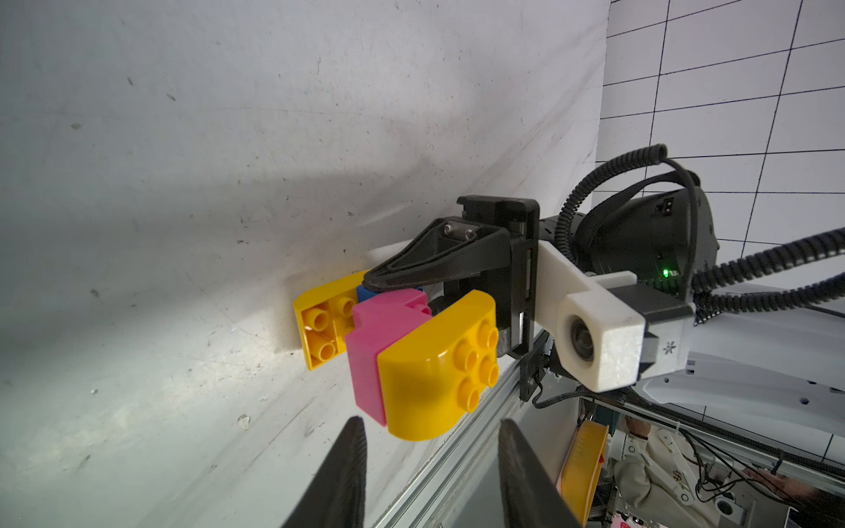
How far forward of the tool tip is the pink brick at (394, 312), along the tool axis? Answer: 4.7 centimeters.
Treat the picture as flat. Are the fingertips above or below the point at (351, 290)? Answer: Below.
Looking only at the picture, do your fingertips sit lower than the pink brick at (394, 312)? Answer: Yes.
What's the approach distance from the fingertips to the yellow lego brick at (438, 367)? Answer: 1.2 centimeters.
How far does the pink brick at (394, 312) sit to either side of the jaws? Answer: Left 1.9 centimeters.
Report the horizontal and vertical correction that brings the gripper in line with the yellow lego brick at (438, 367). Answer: Right 0.0 centimeters, up 1.4 centimeters.
